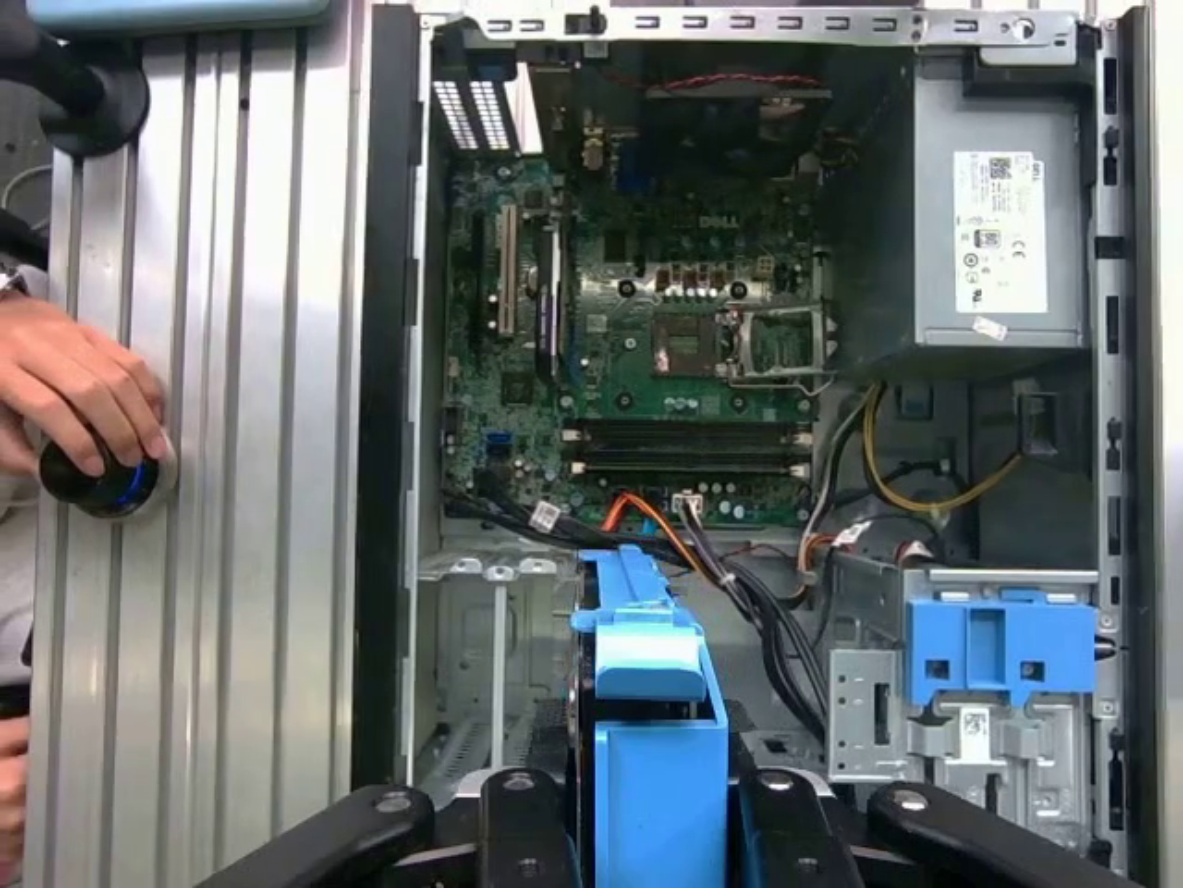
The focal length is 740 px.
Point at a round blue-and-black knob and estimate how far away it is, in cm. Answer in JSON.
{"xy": [109, 481], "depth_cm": 46.4}
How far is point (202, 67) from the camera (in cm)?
52.2
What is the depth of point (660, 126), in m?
0.387
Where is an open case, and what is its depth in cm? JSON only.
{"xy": [390, 370], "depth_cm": 33.2}
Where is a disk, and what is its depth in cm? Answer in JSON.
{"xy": [647, 742], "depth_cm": 11.8}
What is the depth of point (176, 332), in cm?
51.6
